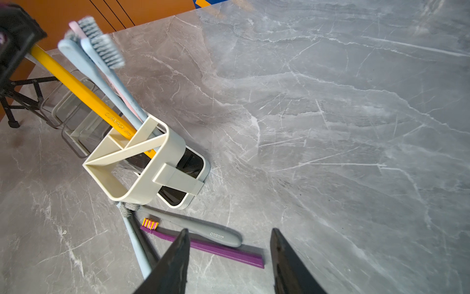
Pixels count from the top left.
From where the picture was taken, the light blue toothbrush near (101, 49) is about 13 centimeters away.
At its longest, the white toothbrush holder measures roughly 13 centimeters.
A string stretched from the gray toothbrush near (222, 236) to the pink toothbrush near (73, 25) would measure 24 centimeters.
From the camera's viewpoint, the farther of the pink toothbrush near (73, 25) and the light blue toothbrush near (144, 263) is the light blue toothbrush.
